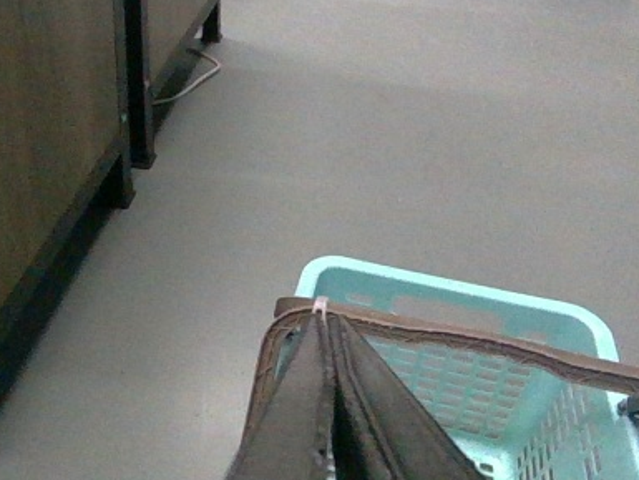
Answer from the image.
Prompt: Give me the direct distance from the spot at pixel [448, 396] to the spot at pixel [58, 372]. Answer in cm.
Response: 45.9

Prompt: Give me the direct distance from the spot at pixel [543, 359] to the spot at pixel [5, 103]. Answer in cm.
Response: 51.0

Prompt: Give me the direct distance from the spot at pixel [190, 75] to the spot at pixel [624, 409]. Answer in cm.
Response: 129.9

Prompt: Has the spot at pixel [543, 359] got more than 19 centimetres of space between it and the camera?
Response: yes

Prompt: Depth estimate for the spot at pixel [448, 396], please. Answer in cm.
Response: 71.2

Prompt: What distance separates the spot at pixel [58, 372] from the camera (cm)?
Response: 79.1

